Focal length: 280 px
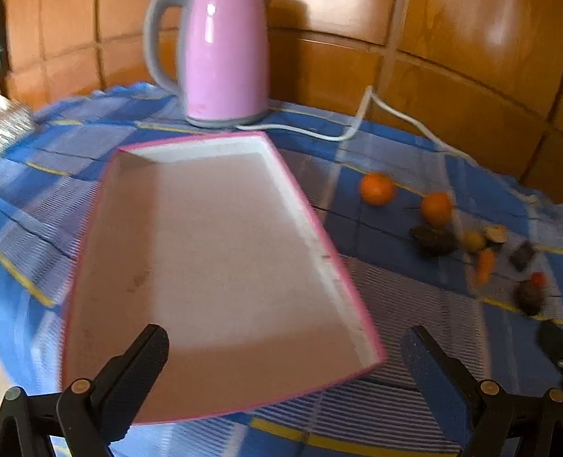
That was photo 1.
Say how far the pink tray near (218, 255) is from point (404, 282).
From the pink tray near (218, 255) to point (404, 282) it is 16.0 cm.
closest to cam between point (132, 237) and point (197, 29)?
Of point (132, 237) and point (197, 29), the lower depth value goes to point (132, 237).
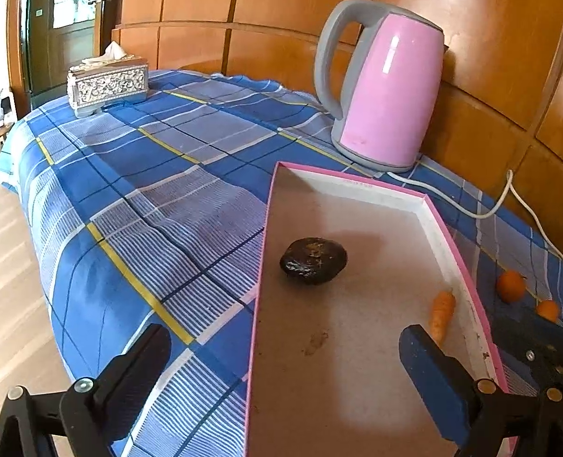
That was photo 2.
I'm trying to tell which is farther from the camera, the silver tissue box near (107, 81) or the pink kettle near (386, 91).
Out of the silver tissue box near (107, 81) and the pink kettle near (386, 91), the one further from the camera is the silver tissue box.
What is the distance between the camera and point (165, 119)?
The distance between the lens and point (165, 119) is 43.2 cm.
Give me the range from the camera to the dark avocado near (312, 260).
From the viewpoint of this photo, the dark avocado near (312, 260) is 19.9 cm away.
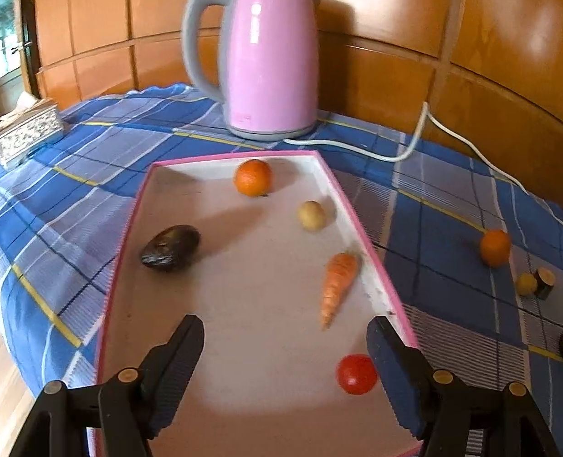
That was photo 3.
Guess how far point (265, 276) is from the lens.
Measured from the camera, point (265, 276) is 21.2 cm away.
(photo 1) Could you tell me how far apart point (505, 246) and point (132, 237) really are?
The Euclidean distance from point (505, 246) to point (132, 237) measures 44.3 cm.
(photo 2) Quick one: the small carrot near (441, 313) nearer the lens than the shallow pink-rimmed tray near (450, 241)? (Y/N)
Y.
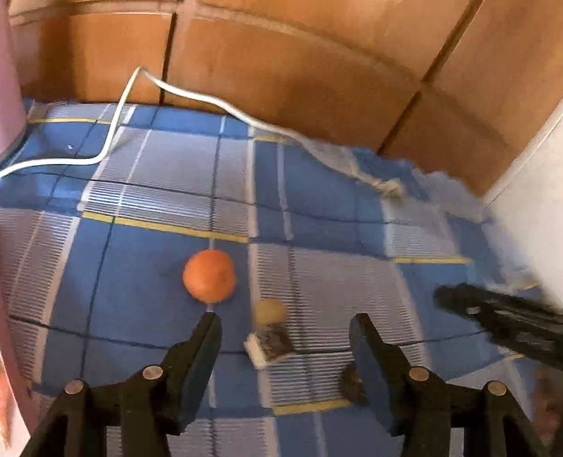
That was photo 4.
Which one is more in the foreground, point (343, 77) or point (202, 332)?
From the camera's viewpoint, the closer of point (343, 77) and point (202, 332) is point (202, 332).
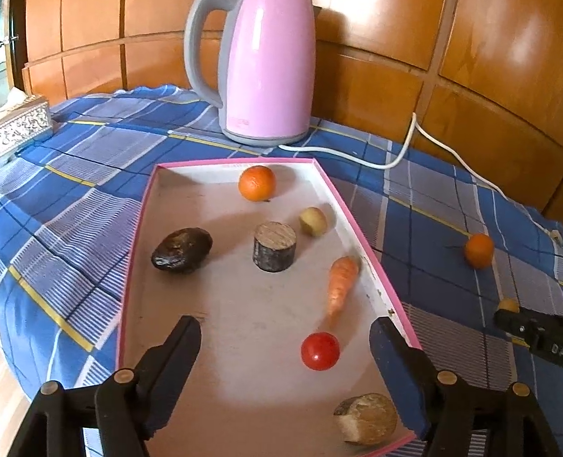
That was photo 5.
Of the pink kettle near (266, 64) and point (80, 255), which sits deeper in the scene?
Of the two, the pink kettle near (266, 64) and point (80, 255), the farther is the pink kettle near (266, 64).
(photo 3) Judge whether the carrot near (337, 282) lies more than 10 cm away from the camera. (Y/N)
Y.
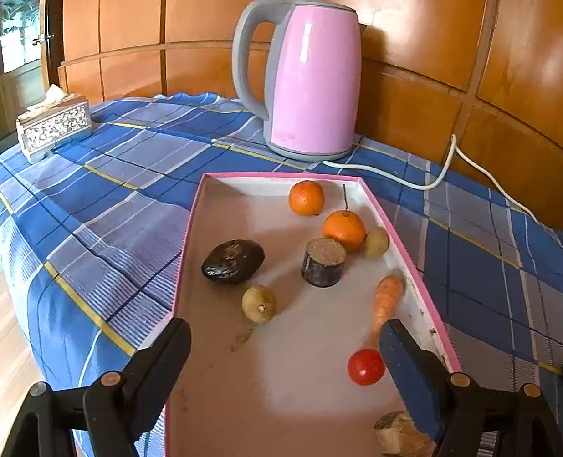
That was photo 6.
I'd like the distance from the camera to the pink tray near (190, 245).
In this image, the depth of the pink tray near (190, 245) is roughly 22.7 cm.
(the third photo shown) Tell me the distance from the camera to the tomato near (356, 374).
Seen from the camera, the tomato near (356, 374) lies at a depth of 13.6 cm.
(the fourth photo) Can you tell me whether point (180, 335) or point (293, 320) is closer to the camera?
Measured from the camera, the closer of point (180, 335) and point (293, 320) is point (180, 335).
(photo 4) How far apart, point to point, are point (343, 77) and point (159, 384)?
The segment joining point (343, 77) and point (159, 384) has a length of 43.1 cm.
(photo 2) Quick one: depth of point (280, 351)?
Relative to the camera, point (280, 351) sits at a depth of 17.0 cm.
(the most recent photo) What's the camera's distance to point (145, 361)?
Looking through the camera, point (145, 361) is about 7.4 cm away.
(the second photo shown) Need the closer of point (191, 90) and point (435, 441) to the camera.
Between point (435, 441) and point (191, 90), the nearer to the camera turns out to be point (435, 441).
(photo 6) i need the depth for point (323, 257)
The depth of point (323, 257) is 22.0 cm.
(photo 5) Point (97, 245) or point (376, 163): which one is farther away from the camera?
Comparing how far point (97, 245) and point (376, 163) are from the camera, the farther is point (376, 163).
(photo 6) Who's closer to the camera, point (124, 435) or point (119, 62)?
In the depth comparison of point (124, 435) and point (119, 62), the closer one is point (124, 435).
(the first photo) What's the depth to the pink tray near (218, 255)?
Looking through the camera, the pink tray near (218, 255) is about 22.1 cm away.
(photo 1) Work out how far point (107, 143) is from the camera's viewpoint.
Measured from the camera, point (107, 143) is 37.8 cm away.
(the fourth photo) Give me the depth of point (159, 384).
In camera coordinates, point (159, 384) has a depth of 6.6 cm.
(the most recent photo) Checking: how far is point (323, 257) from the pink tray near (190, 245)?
distance from point (323, 257) to the pink tray near (190, 245) is roughly 11.0 cm
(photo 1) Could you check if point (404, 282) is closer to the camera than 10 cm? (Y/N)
N.
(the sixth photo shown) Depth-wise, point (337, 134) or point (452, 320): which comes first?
Weighing point (337, 134) against point (452, 320) for camera distance, the nearer is point (452, 320).
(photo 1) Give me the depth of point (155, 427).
Along the camera's viewing axis, point (155, 427) is 12.5 cm out.
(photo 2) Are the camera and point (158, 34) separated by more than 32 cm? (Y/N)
Y.
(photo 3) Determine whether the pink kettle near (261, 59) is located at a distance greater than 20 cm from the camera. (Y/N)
Y.
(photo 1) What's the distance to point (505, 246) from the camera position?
Point (505, 246) is at a depth of 29.1 cm.
